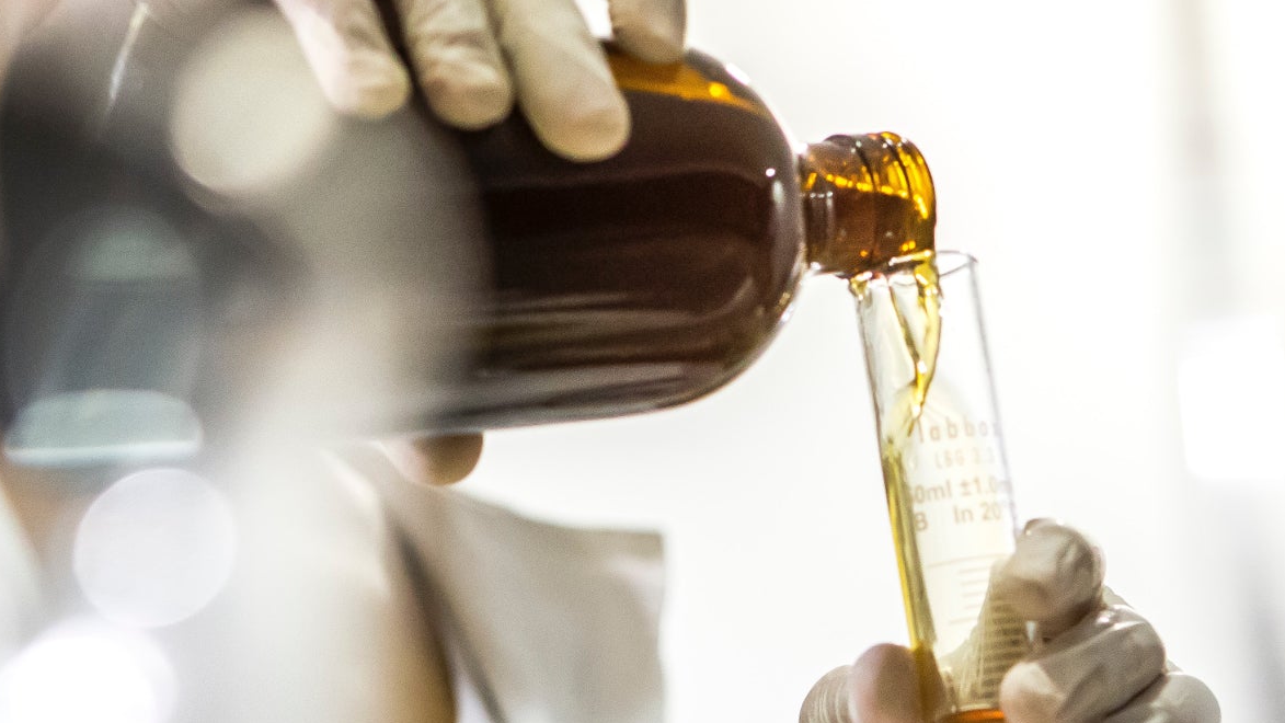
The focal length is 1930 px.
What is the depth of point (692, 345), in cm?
39.6
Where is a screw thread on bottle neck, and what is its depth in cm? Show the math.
Pixel: (864, 202)
Edge pixels: (862, 271), (869, 135)
Apparent span = sqrt((869 - 862)^2 + (271 - 135)^2) = 136 px
True span ≈ 2.8 cm
Distance = focal length * true span / apparent span = 1930 * 2.8 / 136 = 39.7 cm
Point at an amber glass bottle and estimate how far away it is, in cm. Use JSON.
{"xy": [543, 225], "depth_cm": 37.3}
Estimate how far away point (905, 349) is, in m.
0.390
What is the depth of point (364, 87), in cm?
34.3
